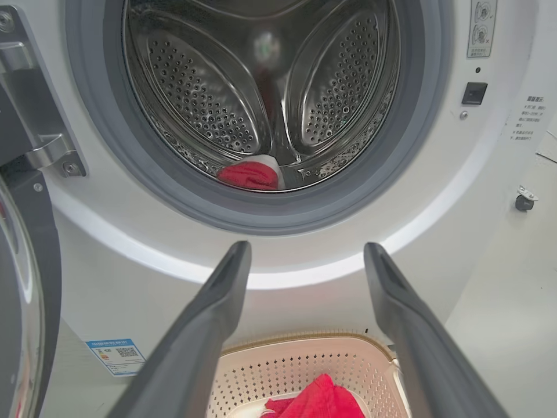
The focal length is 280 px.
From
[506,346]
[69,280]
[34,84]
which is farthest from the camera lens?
[506,346]

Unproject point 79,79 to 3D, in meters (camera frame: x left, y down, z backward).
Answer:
(0.155, -0.101, -0.238)

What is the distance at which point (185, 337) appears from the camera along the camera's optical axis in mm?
68

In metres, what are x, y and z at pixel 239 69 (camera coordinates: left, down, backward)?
(0.073, -0.265, -0.562)

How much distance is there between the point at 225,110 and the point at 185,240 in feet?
1.162

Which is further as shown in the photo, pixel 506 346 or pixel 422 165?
pixel 506 346

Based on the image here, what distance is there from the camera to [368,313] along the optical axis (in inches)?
15.59

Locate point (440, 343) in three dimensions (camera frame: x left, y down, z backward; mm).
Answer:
(-35, 29, -56)

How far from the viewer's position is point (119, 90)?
0.255 metres

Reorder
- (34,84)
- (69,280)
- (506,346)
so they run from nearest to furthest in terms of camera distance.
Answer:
(34,84) < (69,280) < (506,346)

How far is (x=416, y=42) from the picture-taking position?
0.232 metres

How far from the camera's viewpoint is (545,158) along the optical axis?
3.900ft

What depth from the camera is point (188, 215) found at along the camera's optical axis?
31.1cm

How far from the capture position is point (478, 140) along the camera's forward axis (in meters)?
0.272

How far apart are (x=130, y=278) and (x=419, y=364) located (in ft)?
1.111

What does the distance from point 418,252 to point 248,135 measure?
416 millimetres

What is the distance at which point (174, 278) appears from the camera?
0.333m

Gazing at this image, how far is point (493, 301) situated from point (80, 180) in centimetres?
75.7

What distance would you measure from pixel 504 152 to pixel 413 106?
111mm

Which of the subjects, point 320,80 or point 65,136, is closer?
point 65,136

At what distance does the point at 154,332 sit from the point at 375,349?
0.972 feet

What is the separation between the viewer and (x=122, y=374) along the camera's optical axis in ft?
1.447

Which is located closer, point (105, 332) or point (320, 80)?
point (105, 332)
